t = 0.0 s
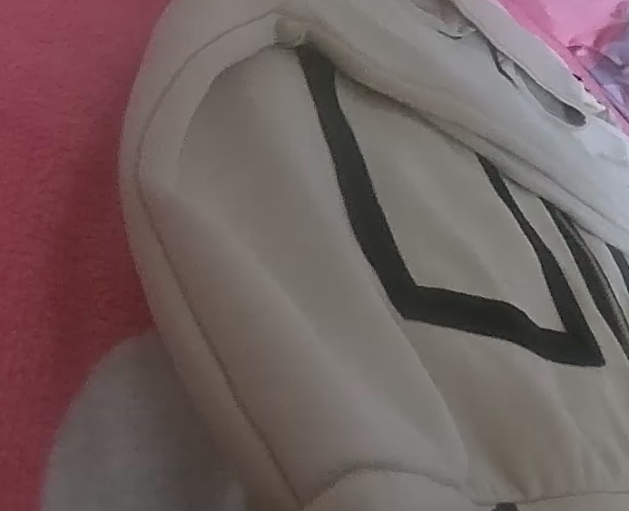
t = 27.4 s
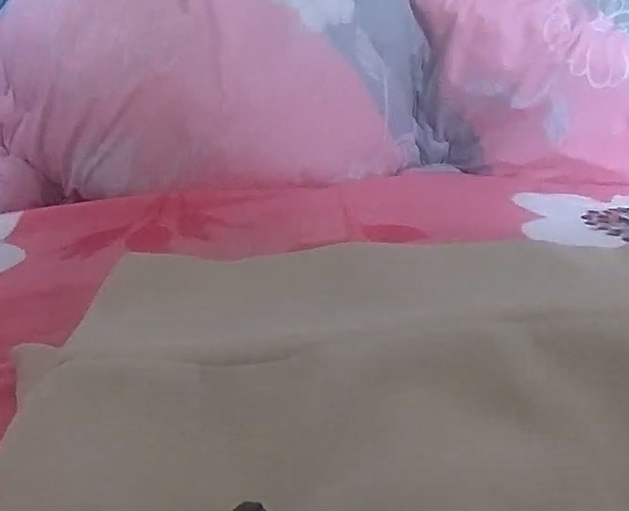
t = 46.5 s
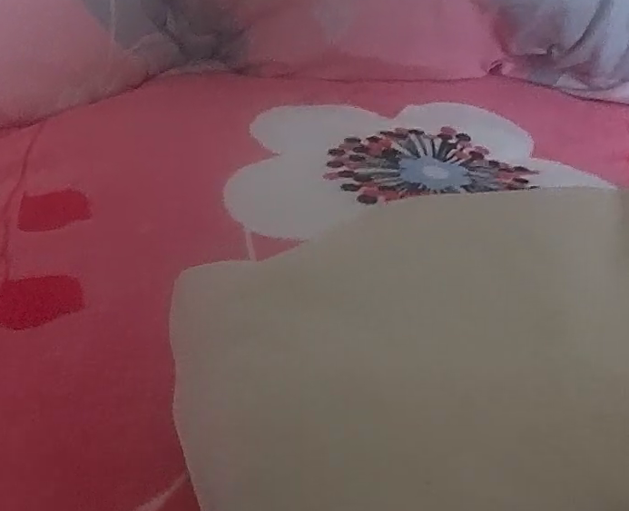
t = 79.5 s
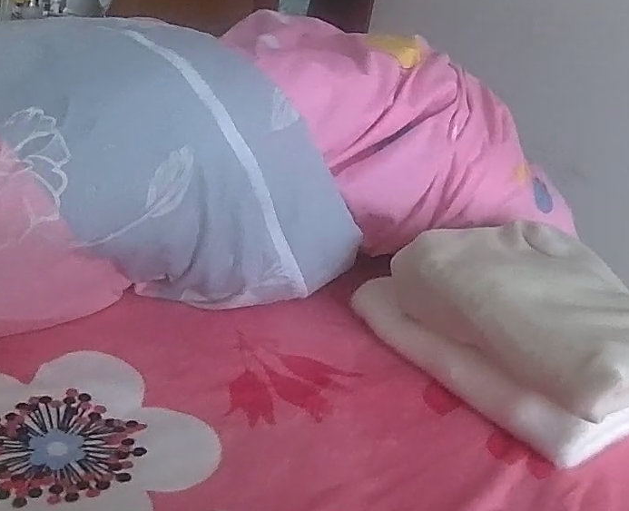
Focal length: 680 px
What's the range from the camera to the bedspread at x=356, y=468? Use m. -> 0.485 m.
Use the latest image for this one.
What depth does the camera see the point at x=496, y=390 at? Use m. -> 0.547 m.
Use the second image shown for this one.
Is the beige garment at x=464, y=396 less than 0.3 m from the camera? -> Yep.
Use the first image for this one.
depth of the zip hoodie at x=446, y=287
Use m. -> 0.207 m.
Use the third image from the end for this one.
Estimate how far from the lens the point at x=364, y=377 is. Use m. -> 0.193 m.
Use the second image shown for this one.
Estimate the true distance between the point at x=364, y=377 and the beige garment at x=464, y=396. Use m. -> 0.029 m.
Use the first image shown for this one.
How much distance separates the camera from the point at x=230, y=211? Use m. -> 0.161 m.
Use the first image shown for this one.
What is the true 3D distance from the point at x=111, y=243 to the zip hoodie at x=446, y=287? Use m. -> 0.108 m.
